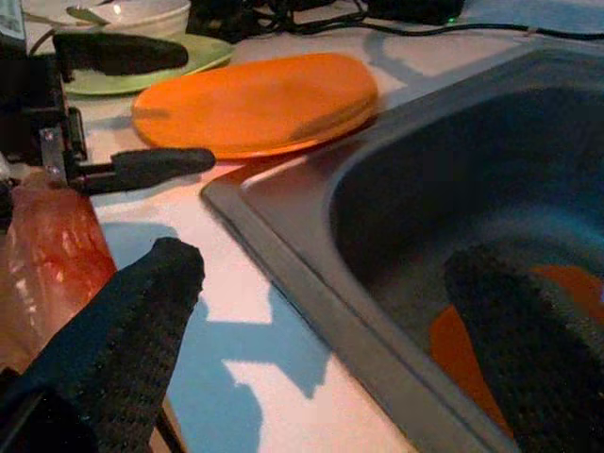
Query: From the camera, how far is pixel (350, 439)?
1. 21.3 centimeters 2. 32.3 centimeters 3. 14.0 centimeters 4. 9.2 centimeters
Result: 3
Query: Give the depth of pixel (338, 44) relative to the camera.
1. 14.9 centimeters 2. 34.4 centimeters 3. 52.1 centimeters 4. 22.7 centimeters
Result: 3
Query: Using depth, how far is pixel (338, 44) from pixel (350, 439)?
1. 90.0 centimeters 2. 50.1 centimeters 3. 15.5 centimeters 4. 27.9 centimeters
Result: 2
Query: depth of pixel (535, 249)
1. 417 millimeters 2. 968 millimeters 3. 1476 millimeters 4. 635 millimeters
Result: 1
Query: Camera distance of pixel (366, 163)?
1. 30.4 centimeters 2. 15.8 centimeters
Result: 1
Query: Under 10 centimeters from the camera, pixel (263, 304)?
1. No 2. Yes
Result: 1
